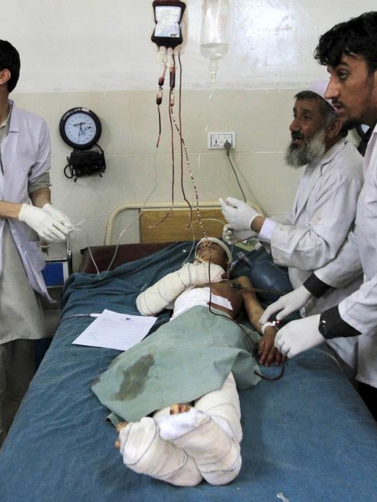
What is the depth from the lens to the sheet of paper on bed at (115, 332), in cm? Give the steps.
Edge pixels: (72, 343), (156, 319)
Real span across the line of sight ≈ 33.1 cm
Span in pixels = √((156 − 72)² + (343 − 319)²) = 87 px
Focal length ≈ 560 px
Depth = focal length × real span ÷ span in pixels = 560 × 33.1 ÷ 87 = 213.1 cm
